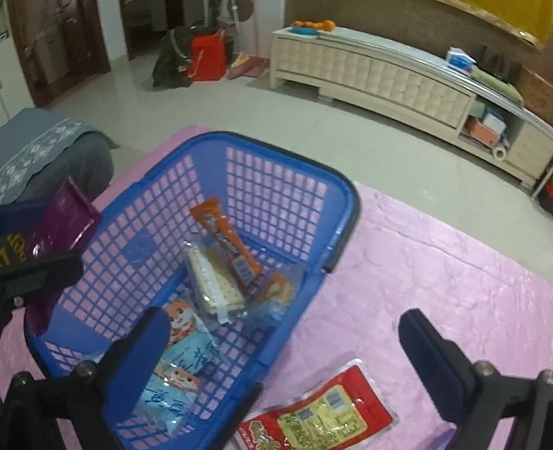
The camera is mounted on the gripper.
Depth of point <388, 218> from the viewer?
Depth: 35.0 cm.
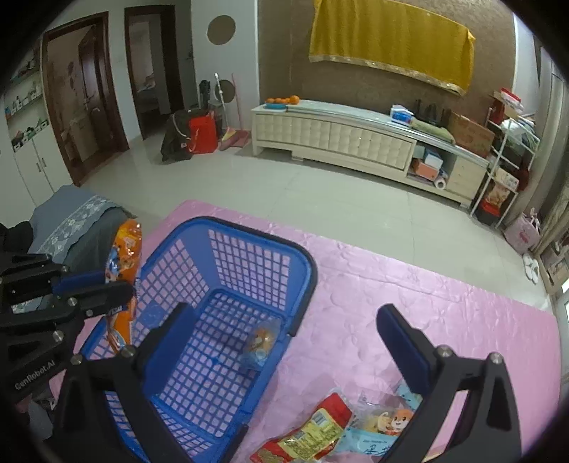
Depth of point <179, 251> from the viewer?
Depth: 24.1 cm.
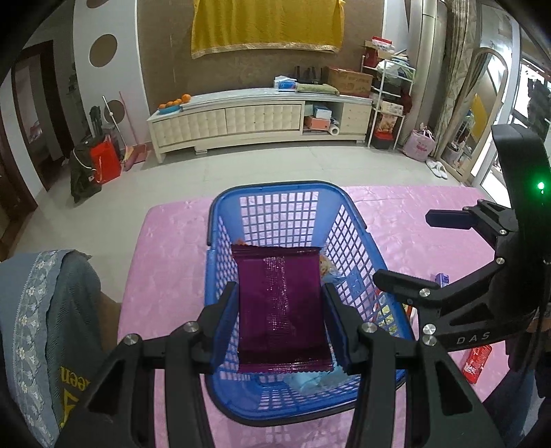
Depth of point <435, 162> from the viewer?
Depth: 145.5 cm.
